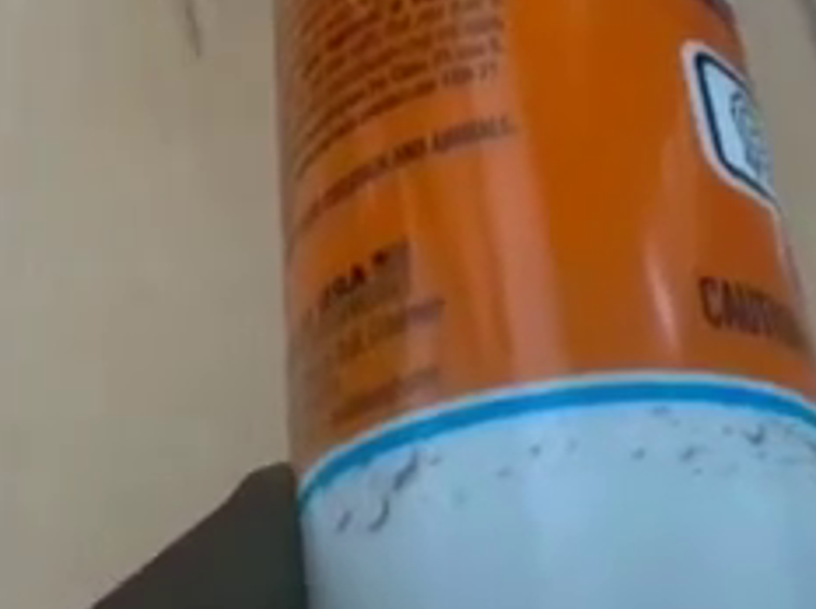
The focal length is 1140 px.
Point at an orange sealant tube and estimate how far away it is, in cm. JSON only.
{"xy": [583, 568], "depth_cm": 7.4}
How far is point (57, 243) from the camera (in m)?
0.146
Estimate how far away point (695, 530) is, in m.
0.075
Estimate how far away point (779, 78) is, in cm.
14.5
